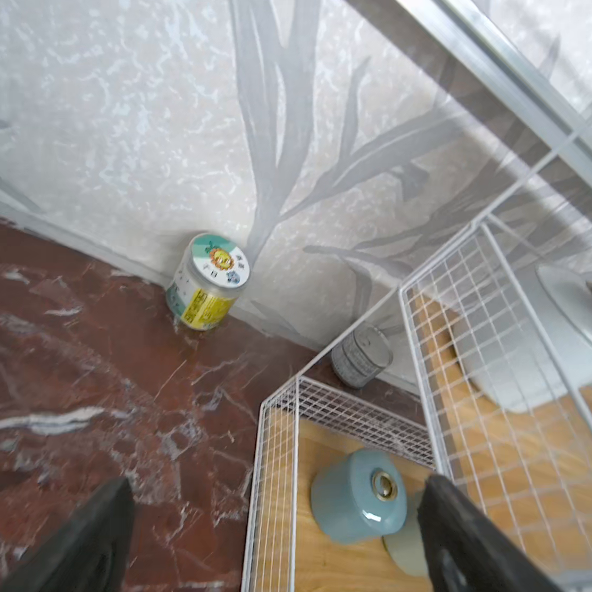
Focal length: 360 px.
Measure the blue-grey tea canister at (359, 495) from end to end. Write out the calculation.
Physical size ≈ 10.0 cm
Edge pixels: (311, 507), (402, 485)
Apparent size = √((402 - 311)² + (507 - 485)²) = 94 px
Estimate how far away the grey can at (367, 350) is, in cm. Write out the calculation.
Physical size ≈ 9.3 cm
Edge pixels: (337, 376), (384, 336)
Apparent size = √((384 - 337)² + (376 - 336)²) = 62 px
Distance = focal length · physical size / apparent size = 360 · 9.3 / 62 = 54.0 cm
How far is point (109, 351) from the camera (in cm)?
38.6
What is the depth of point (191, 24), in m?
0.30
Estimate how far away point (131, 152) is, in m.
0.38
